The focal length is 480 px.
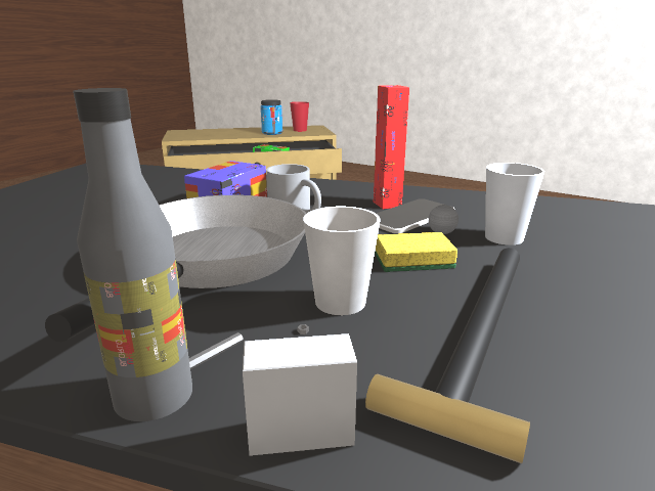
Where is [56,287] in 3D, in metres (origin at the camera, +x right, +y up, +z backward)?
(-0.308, -0.048, -0.545)

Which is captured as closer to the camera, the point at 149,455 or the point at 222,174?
the point at 149,455

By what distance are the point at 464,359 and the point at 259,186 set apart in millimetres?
518

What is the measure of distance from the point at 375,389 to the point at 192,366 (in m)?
0.160

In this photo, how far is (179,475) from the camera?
0.323m

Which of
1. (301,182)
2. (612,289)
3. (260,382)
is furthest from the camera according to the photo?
(301,182)

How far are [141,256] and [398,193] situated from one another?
1.826ft

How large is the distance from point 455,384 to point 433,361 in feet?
0.218

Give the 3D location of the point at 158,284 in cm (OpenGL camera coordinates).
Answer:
(-11.4, -2.7, -32.2)

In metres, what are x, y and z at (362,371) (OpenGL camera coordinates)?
(0.030, -0.107, -0.407)

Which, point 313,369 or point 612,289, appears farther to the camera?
point 612,289

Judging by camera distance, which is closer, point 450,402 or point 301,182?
point 450,402

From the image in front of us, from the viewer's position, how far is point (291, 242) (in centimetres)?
55.9

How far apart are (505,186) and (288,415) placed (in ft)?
1.471

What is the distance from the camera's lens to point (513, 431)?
12.28 inches

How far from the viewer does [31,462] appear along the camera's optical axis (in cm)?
106.8

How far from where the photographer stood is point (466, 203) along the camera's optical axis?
83.7 cm

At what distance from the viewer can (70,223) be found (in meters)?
0.740

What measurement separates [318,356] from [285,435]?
0.061 m

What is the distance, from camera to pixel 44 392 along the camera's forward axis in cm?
38.3

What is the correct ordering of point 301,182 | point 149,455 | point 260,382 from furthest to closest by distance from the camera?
point 301,182, point 149,455, point 260,382

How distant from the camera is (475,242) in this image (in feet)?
2.199

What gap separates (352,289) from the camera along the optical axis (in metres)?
0.478
